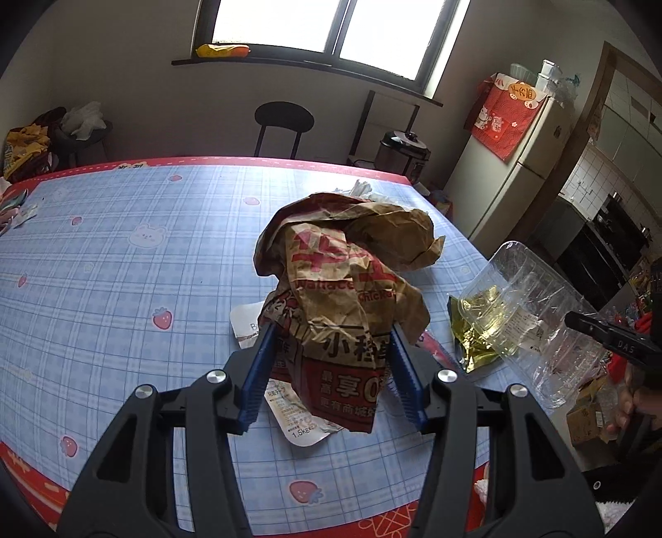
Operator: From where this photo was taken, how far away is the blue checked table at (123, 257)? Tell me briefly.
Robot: Approximately 27.4 cm.
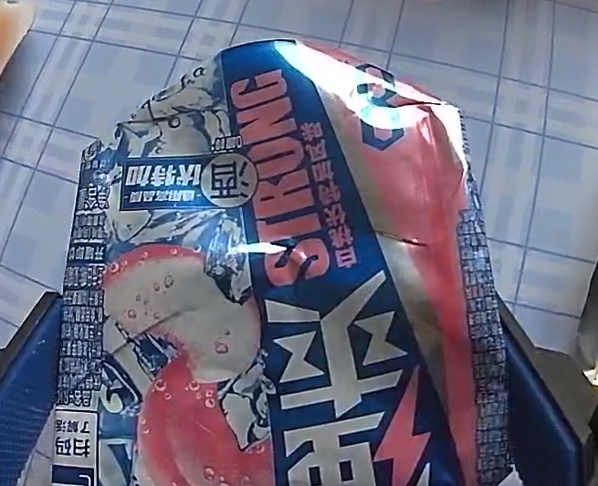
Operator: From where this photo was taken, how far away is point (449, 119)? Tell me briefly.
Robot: Approximately 11.5 cm.
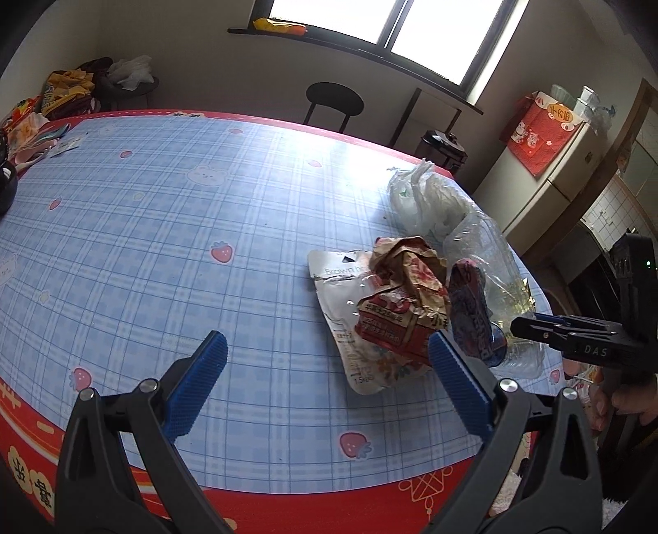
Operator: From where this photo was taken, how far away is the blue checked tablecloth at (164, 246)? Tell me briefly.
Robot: Approximately 24.1 cm.
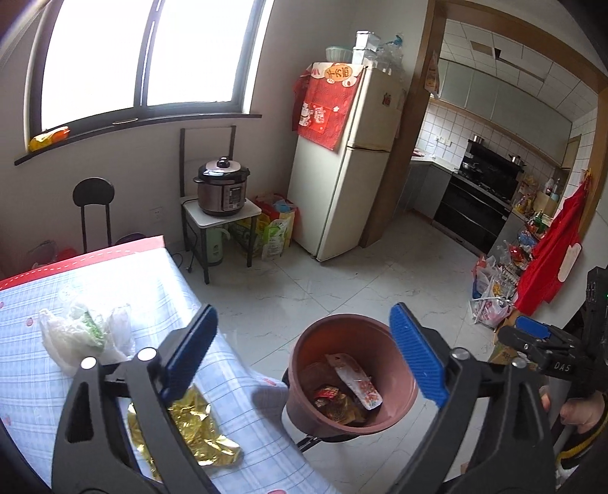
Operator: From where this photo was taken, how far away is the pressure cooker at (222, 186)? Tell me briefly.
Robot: Approximately 108.3 cm.
